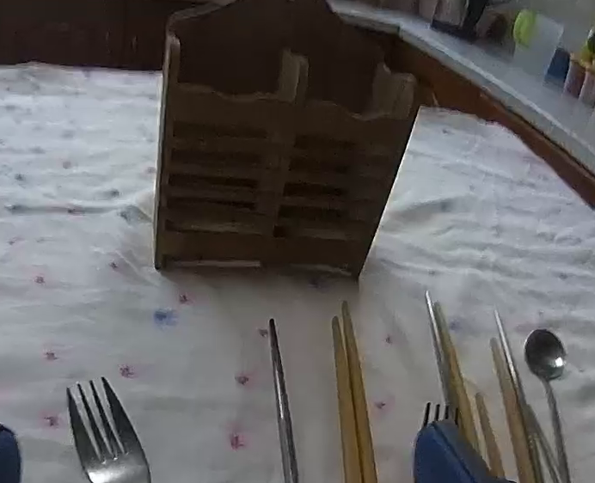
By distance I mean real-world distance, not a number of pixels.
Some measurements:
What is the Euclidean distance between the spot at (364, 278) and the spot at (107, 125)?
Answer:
29.2 centimetres
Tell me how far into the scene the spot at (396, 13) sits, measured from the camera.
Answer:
160.5 centimetres
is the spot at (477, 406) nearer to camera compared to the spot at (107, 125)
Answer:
Yes
